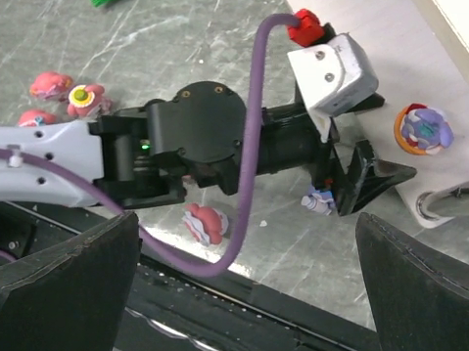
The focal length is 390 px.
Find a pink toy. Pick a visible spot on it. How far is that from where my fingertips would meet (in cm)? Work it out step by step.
Where the fingertips would meet: pixel (247, 222), depth ~ 14.9 cm
Pink toy: pixel (52, 84), depth ~ 53.2 cm
Forward = object depth - fingertip depth = 53.2 - 14.9 = 38.3 cm
Right of the fingertips ~ -28.5 cm
Down from the fingertips ~ -14.4 cm
Distance = sqrt(forward**2 + right**2 + down**2) = sqrt(38.3**2 + (-28.5)**2 + (-14.4)**2) = 49.9 cm
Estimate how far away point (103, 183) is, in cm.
29.3
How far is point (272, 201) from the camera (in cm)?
49.9
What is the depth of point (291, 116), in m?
0.322
